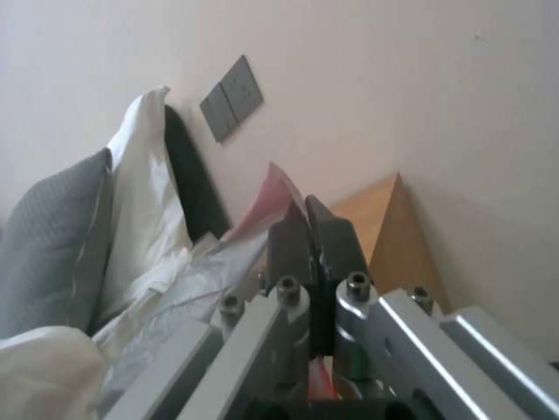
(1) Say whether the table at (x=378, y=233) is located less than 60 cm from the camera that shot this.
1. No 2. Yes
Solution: 2.
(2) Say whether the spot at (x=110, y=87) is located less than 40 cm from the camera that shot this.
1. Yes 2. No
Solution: 2.
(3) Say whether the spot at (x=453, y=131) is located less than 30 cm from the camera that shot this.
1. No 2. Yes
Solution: 1.
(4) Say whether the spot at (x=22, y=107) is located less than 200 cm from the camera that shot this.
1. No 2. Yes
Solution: 2.
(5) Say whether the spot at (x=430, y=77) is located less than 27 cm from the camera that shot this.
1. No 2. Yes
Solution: 1.
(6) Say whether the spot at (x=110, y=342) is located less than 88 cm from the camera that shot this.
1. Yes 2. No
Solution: 1.
